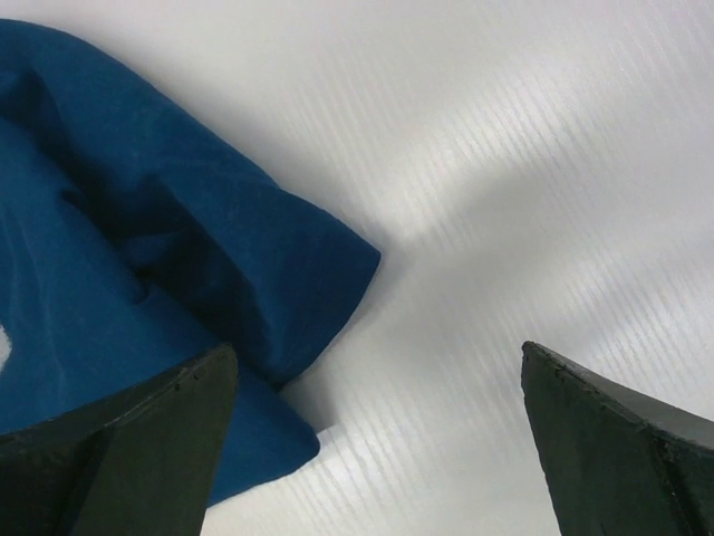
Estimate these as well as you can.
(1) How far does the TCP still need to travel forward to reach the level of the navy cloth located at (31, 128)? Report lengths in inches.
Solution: Approximately 3.5 in
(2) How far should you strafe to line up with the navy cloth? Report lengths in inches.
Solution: Left: 5.3 in
